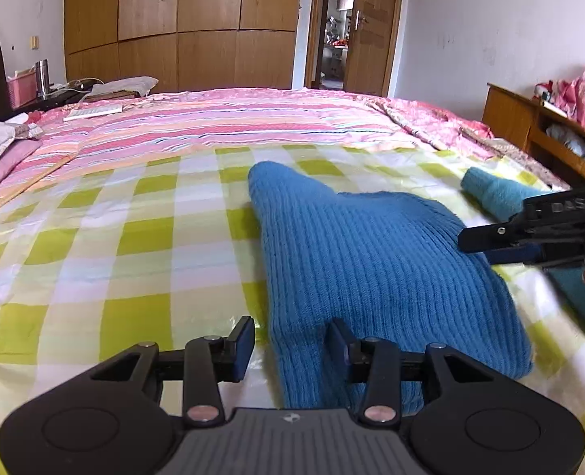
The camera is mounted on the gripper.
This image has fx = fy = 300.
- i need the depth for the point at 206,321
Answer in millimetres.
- That's 201 mm.
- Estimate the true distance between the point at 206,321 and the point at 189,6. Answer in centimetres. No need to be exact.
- Looks like 219 cm.
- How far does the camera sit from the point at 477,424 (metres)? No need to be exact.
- Roughly 0.05 m.
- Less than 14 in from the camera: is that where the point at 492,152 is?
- no
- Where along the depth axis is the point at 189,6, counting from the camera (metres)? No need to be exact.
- 1.51 m, roughly.
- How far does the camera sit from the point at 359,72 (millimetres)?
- It's about 2329 mm away.
